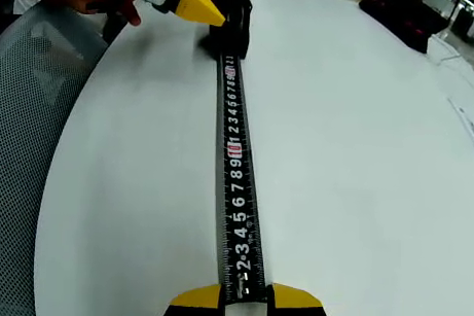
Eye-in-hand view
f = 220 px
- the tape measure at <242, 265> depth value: 0.11 metres
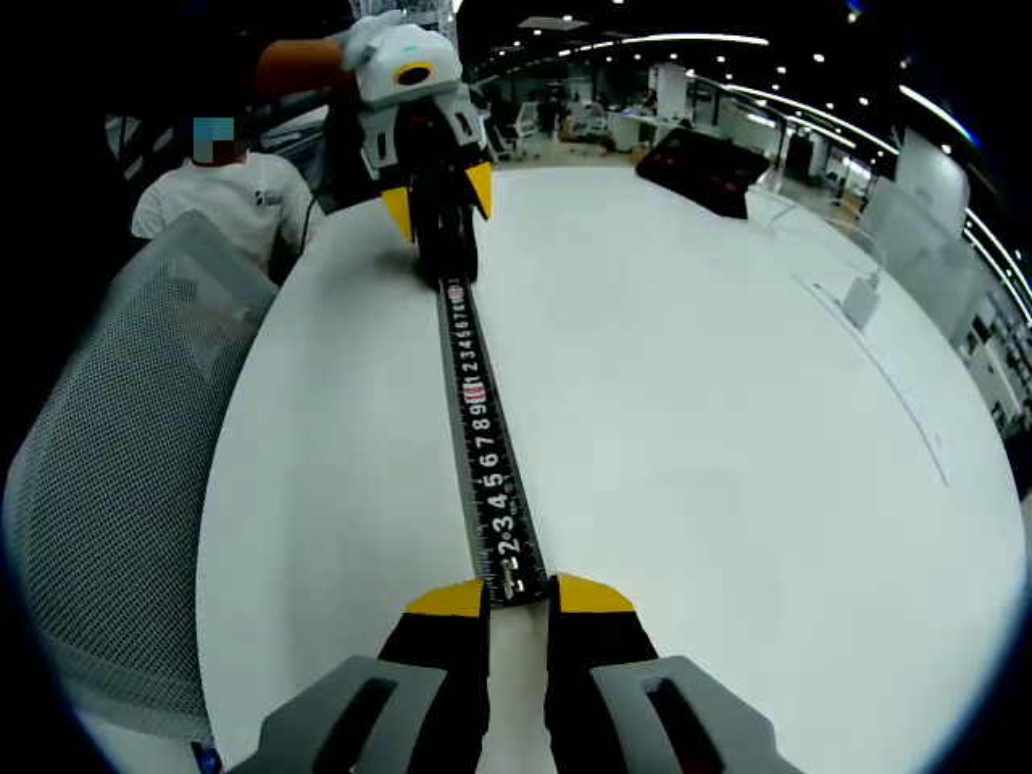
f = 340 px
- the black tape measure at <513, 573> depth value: 0.12 metres
